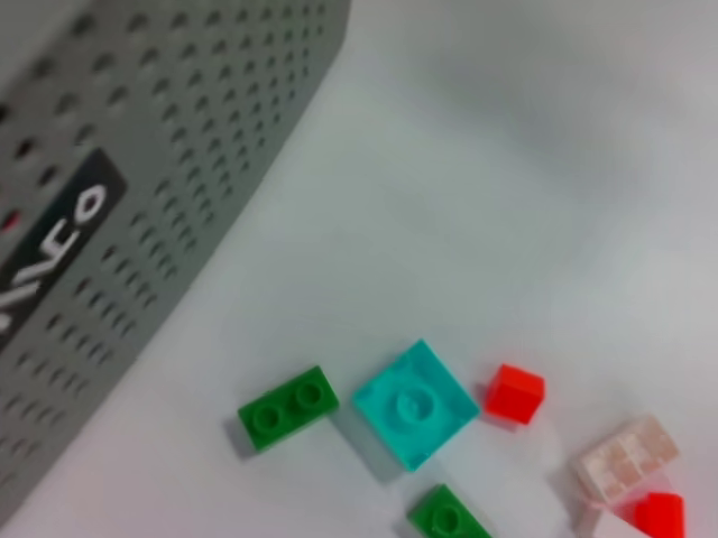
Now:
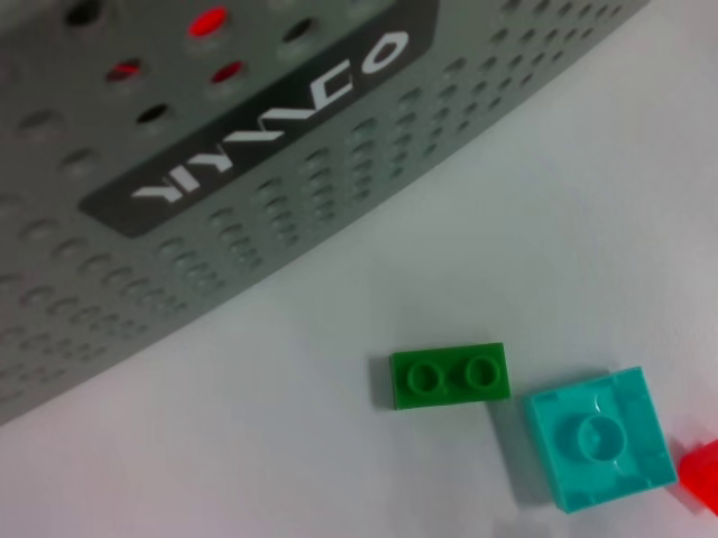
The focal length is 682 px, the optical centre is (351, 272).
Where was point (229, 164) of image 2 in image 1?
[9, 319]
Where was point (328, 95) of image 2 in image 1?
[61, 245]
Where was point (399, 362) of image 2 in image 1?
[244, 415]
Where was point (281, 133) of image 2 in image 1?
[38, 283]
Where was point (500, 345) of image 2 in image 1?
[317, 367]
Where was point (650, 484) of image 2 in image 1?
[463, 422]
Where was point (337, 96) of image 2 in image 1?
[69, 244]
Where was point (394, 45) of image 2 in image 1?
[94, 196]
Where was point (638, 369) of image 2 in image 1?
[421, 341]
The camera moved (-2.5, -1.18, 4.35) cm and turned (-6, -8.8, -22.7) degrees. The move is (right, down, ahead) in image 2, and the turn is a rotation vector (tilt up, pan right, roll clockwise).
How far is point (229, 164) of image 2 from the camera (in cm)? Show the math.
Match in image 1: (9, 319)
Lens distortion: small
With the camera's turn undone = (9, 319) rotated by (6, 8.8, 22.7) degrees = (149, 140)
Disparity in x = 149 - 229 = -80 px
Pixels from centre = 149 - 351 = -202 px
Depth = (focal length × move right - pixels from centre × move ahead) / disparity = (682 × (-2.5) - (-202) × 4.35) / (-80) = (-1705 - (-878.7)) / (-80) = -826.3 / (-80) = 10.3 cm
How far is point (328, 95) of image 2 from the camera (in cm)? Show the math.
Match in image 1: (61, 245)
Lens distortion: small
With the camera's turn undone = (61, 245) rotated by (6, 8.8, 22.7) degrees = (217, 91)
Disparity in x = 217 - 328 = -111 px
Pixels from centre = 217 - 351 = -134 px
Depth = (focal length × move right - pixels from centre × move ahead) / disparity = (682 × (-2.5) - (-134) × 4.35) / (-111) = (-1705 - (-582.9)) / (-111) = -1122.1 / (-111) = 10.1 cm
